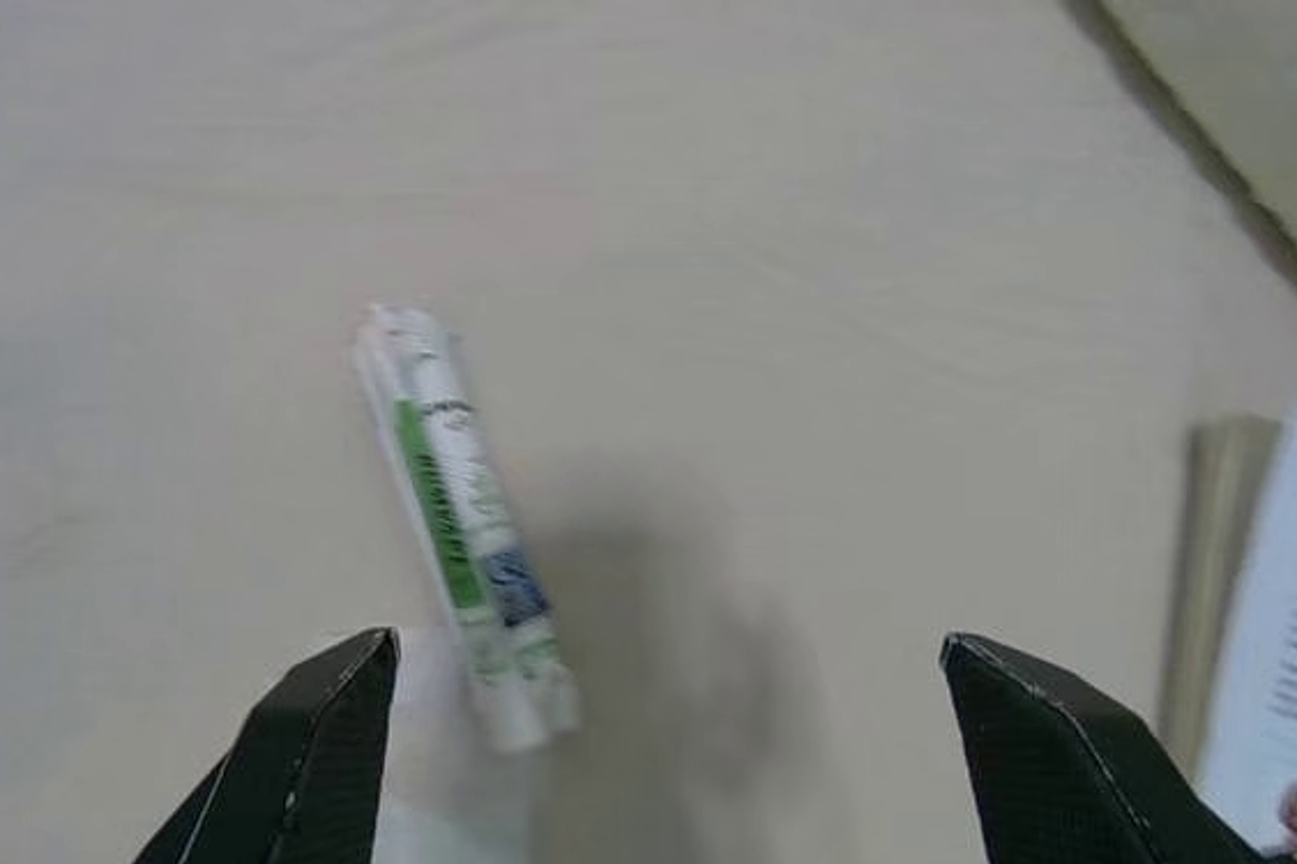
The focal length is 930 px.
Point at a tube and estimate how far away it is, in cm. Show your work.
Location: (464, 524)
Edge pixels: (389, 308), (543, 744)
Size in the image = √((543 - 389)² + (744 - 308)²) = 462 px
True size ≈ 14.6 cm
Depth = focal length · true size / size in the image = 930 · 14.6 / 462 = 29.4 cm
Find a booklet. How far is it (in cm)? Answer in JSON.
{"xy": [1277, 694], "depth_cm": 25.2}
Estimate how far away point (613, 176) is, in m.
0.319
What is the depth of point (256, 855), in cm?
7.0
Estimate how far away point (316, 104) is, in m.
0.336
